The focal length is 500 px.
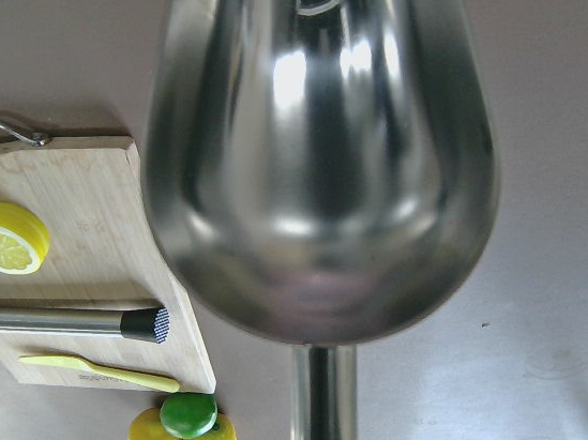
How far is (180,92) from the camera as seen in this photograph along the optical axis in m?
0.159

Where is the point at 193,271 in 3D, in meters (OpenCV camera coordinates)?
(-0.032, 0.016, 0.154)

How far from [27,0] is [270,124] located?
0.223 meters

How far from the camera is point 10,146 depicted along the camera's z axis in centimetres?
34.7

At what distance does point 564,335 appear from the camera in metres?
0.450

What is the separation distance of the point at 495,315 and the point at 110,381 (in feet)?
1.342

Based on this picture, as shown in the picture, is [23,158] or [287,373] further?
[287,373]

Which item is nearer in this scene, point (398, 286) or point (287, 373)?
point (398, 286)

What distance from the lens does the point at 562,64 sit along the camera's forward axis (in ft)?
0.940

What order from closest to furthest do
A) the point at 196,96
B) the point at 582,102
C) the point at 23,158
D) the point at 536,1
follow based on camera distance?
the point at 196,96, the point at 536,1, the point at 582,102, the point at 23,158

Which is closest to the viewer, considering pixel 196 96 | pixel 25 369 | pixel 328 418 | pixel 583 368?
pixel 328 418

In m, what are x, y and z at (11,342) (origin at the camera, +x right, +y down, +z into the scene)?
(-0.296, 0.128, 0.509)

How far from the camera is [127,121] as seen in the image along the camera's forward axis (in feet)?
1.100

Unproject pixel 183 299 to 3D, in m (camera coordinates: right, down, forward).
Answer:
(-0.100, 0.072, 0.444)

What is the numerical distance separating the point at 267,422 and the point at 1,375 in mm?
332

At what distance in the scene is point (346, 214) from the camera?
0.147 m

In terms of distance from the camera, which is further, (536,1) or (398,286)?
(536,1)

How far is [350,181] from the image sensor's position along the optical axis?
0.149 m

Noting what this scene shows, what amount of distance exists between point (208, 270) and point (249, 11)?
8.4 cm

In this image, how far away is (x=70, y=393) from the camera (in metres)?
0.608

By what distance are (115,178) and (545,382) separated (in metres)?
0.455

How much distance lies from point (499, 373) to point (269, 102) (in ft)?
1.475

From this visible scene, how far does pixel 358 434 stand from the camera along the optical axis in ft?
2.017
